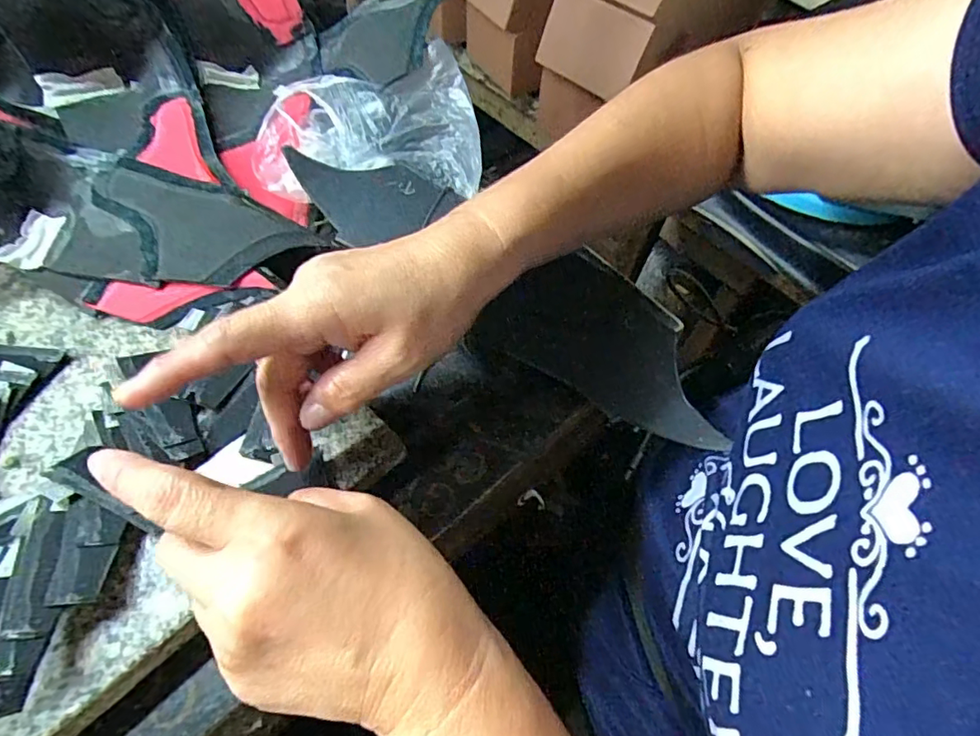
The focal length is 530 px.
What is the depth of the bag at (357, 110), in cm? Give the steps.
Edges: (258, 134), (479, 134)
True size ≈ 16.4 cm
Size in the image = 479 - 258 = 221 px
Distance = focal length * true size / size in the image = 530 * 16.4 / 221 = 39.3 cm
